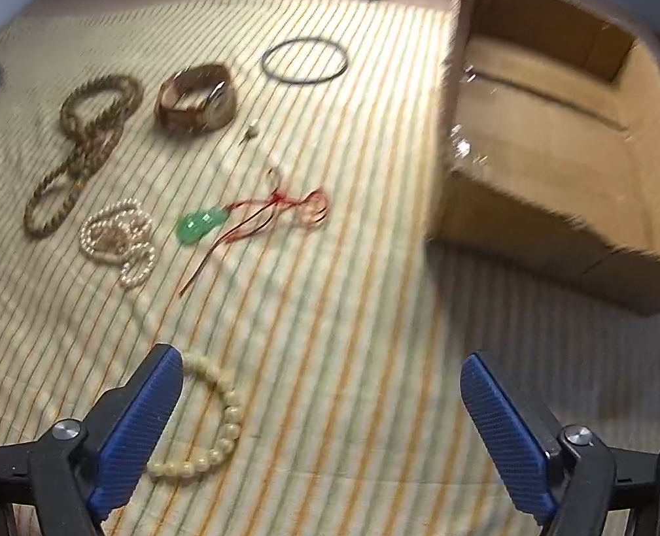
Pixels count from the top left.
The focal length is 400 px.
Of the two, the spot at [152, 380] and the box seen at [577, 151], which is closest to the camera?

The spot at [152, 380]

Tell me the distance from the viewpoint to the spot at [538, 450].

~6.8 cm

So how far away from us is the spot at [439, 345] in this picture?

~19.0 cm

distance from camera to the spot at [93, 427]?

~7.0 cm

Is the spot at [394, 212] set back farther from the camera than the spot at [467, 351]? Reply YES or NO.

YES

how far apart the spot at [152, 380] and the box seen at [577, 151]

~29.5 cm

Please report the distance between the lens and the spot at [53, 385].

~17.3 cm

